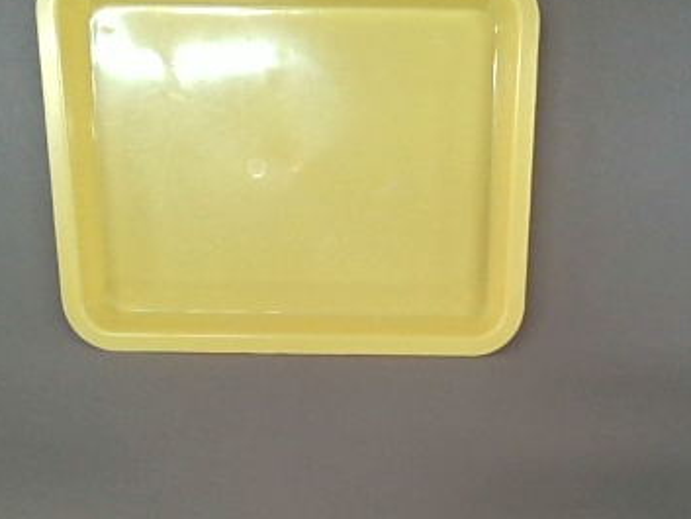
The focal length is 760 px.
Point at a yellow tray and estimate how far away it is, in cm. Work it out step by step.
Pixel: (292, 157)
Edges: (49, 152), (533, 160)
Apparent size = √((533 − 49)² + (160 − 152)²) = 484 px
True size ≈ 33.7 cm
Depth = focal length × true size ÷ apparent size = 760 × 33.7 ÷ 484 = 52.9 cm
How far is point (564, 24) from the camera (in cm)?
52.8
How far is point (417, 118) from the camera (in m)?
0.54
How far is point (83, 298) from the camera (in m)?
0.55
